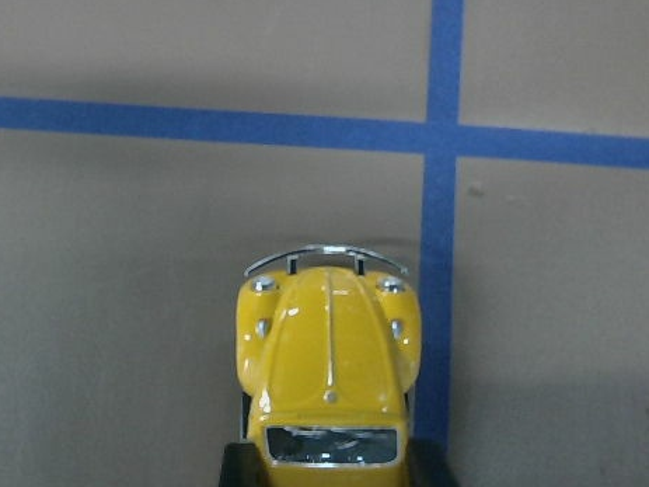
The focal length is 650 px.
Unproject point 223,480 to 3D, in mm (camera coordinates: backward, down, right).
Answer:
(-138, 51, -22)

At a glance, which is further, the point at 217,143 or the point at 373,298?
the point at 217,143

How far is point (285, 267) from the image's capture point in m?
0.197

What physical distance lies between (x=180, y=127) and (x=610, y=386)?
153 millimetres

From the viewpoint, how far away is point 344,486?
0.143 metres

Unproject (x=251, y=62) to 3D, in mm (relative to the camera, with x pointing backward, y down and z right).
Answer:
(-204, -57, -23)

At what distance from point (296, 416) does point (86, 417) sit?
0.077 m

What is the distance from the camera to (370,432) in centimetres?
14.8

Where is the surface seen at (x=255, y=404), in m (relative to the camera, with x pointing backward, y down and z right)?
(-0.154, 0.039, -0.016)

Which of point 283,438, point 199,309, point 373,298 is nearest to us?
point 283,438

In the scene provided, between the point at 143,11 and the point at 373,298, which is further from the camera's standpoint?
the point at 143,11

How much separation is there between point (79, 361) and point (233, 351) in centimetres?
4.7

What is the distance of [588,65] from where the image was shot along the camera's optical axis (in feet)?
0.697

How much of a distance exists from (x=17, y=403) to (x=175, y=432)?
0.160ft

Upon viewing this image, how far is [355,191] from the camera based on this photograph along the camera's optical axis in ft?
0.659

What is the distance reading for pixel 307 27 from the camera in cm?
20.7

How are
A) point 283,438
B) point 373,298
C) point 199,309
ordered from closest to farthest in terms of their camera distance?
point 283,438 → point 373,298 → point 199,309

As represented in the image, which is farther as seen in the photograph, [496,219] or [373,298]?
[496,219]

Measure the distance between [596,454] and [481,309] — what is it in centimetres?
5.4

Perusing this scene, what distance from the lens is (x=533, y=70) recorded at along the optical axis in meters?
0.210

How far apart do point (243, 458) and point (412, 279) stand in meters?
0.080

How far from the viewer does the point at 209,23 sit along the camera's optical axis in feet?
0.671

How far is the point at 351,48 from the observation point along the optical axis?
8.13 inches
